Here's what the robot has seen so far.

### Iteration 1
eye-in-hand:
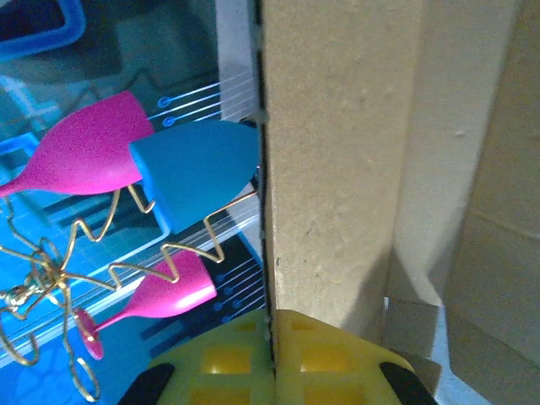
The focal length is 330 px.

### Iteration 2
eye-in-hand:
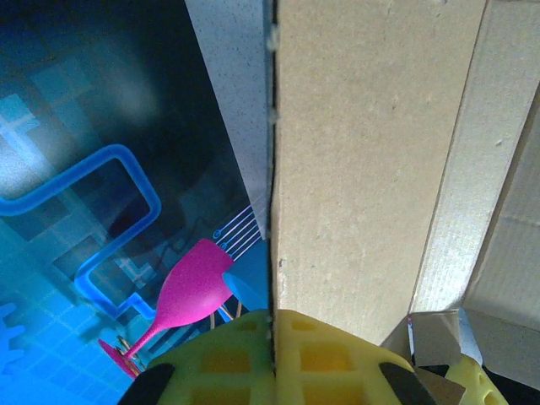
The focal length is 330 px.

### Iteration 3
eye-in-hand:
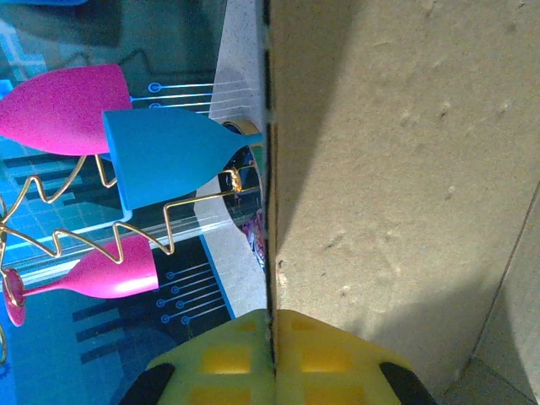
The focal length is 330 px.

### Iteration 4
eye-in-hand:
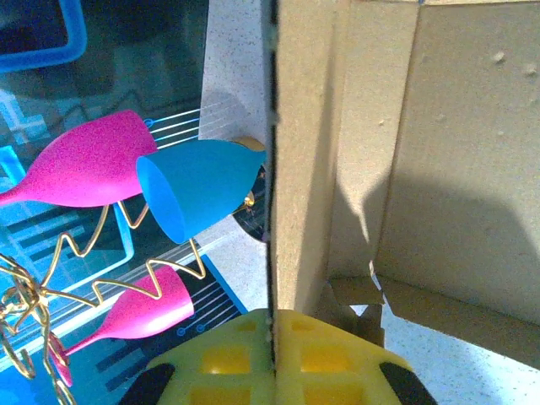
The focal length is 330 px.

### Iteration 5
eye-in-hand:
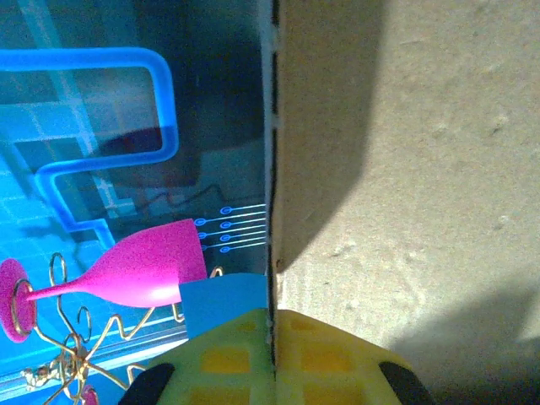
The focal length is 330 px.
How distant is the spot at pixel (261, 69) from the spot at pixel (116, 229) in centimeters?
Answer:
about 28.5 cm
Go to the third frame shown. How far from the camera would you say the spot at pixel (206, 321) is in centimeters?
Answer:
about 74.3 cm
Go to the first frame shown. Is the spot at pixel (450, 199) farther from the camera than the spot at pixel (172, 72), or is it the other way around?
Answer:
the spot at pixel (172, 72)
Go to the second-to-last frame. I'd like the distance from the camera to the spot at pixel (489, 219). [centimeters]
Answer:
about 20.5 cm
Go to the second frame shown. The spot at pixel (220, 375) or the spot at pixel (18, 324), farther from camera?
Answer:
the spot at pixel (18, 324)
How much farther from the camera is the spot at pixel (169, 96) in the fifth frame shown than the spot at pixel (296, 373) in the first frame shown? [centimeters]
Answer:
25.5 cm
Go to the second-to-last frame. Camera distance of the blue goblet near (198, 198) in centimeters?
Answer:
about 26.7 cm
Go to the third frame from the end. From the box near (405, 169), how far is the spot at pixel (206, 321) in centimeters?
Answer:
about 70.3 cm
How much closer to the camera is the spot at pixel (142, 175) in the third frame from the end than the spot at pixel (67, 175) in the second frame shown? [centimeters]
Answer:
11.8 cm
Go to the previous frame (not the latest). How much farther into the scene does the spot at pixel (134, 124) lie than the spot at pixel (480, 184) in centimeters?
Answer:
about 11.0 cm
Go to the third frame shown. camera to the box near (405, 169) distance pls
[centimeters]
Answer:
about 12.6 cm
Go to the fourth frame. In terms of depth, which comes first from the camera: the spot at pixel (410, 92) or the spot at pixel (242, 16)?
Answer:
the spot at pixel (410, 92)
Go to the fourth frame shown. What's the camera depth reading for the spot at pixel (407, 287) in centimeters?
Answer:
about 25.7 cm
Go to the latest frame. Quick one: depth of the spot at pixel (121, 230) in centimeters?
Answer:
about 44.9 cm
